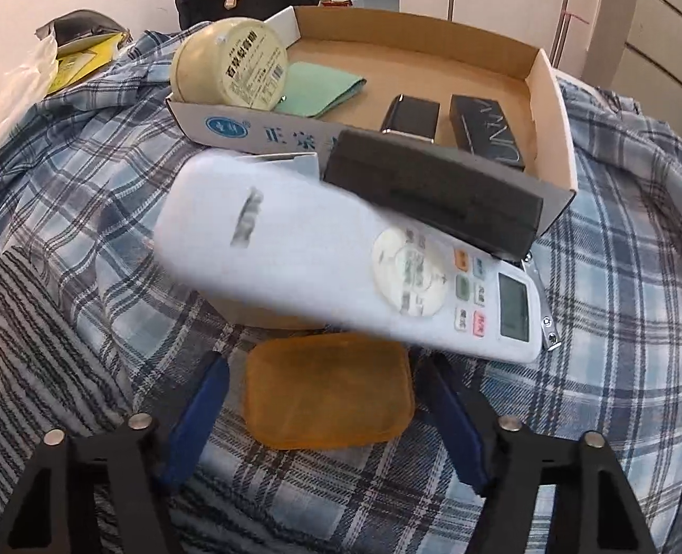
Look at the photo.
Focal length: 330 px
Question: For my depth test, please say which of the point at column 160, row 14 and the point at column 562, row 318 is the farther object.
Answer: The point at column 160, row 14

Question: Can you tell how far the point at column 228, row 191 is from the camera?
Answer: 78 mm

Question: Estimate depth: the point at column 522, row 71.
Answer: 211 mm

